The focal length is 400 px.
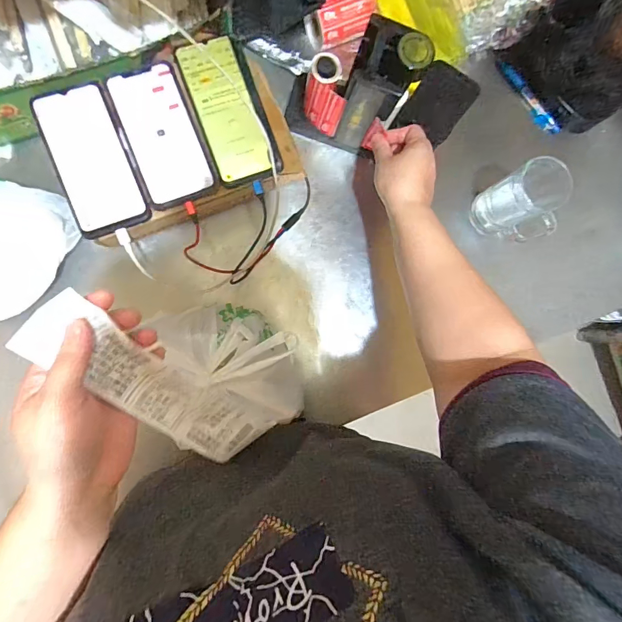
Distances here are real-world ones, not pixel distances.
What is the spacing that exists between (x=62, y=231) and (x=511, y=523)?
0.513 meters

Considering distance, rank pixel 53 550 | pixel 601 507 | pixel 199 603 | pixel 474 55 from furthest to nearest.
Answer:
pixel 474 55
pixel 53 550
pixel 199 603
pixel 601 507

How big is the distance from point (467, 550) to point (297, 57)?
60.0 centimetres

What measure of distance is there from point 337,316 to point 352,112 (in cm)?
25.8

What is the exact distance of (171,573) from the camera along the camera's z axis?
0.824 feet

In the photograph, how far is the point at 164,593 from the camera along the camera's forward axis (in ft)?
0.783

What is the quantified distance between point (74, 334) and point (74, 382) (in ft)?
0.103

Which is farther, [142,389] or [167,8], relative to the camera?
[167,8]

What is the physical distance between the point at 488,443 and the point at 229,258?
1.339 ft

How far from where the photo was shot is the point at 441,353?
0.388 metres

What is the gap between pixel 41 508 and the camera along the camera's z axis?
0.251 metres

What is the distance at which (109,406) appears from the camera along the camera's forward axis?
0.286 metres

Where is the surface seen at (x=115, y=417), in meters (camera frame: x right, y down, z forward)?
(-0.141, 0.077, 0.291)

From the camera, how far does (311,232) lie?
1.853 feet

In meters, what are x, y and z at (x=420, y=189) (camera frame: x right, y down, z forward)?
(0.123, -0.137, 0.455)

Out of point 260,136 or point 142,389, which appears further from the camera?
point 260,136

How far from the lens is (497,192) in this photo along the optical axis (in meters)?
0.541

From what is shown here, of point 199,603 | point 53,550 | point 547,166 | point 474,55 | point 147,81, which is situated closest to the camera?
point 199,603

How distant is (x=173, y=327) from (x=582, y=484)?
14.68 inches

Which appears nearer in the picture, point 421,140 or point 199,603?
point 199,603

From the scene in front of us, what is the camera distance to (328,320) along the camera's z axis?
1.840 ft

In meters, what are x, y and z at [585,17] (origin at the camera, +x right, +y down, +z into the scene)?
(0.399, -0.427, 0.587)

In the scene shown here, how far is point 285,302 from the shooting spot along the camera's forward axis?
55.9 centimetres
